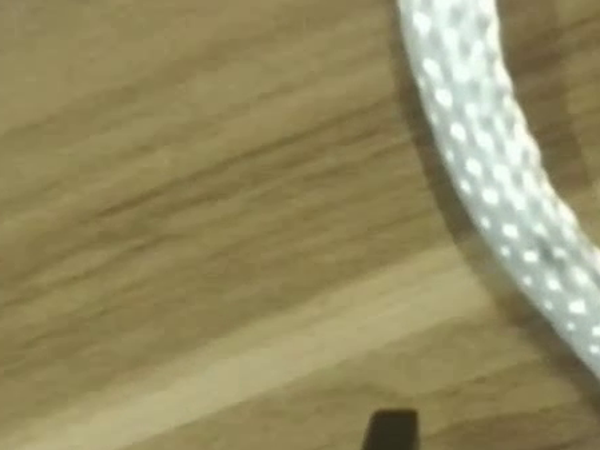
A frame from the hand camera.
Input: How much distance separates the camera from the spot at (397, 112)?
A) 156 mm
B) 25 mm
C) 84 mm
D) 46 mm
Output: A
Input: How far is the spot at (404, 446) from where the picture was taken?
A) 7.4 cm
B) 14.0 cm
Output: B
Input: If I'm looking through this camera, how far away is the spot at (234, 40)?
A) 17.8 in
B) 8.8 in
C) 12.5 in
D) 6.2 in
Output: D
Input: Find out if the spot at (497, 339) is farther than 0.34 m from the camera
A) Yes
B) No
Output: B
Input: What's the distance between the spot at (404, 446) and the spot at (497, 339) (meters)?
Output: 0.031 m
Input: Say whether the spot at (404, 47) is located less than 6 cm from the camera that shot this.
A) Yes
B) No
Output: B
